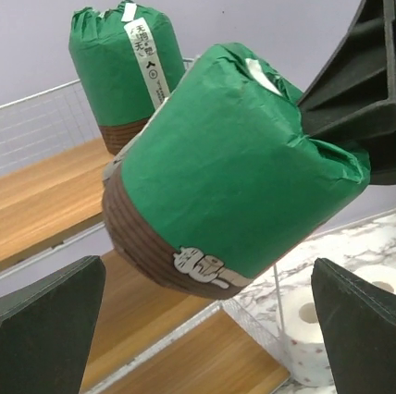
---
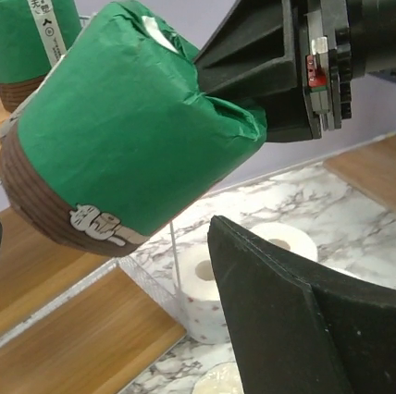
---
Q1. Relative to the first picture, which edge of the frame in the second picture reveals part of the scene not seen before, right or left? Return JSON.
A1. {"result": "right"}

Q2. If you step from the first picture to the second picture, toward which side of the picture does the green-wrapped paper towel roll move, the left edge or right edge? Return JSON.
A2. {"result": "left edge"}

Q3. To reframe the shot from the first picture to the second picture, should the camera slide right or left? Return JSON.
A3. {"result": "right"}

